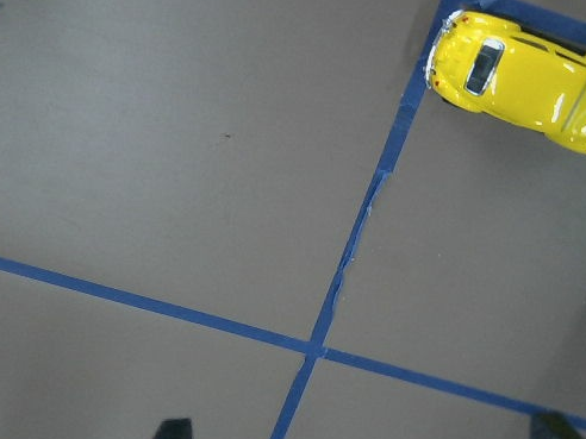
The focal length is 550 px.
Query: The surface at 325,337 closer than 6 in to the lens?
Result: No.
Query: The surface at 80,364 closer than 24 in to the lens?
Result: Yes.
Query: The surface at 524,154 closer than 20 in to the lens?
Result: Yes.
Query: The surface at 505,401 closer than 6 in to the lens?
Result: No.
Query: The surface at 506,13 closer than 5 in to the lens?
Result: No.
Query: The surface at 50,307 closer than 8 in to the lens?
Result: No.
